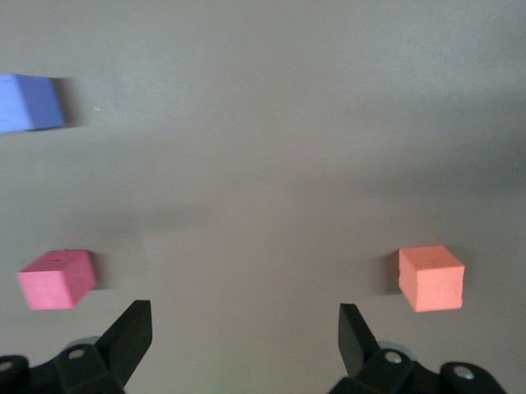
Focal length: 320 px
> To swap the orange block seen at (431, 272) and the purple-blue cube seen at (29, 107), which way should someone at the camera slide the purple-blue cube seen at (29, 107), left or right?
right
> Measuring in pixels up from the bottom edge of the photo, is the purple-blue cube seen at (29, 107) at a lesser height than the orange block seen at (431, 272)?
no
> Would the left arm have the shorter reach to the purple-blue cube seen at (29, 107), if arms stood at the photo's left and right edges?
yes
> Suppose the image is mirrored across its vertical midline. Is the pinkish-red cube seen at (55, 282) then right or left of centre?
right
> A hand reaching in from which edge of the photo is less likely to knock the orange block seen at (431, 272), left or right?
left
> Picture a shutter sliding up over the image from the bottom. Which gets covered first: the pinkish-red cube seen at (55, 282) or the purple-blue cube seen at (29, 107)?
the pinkish-red cube
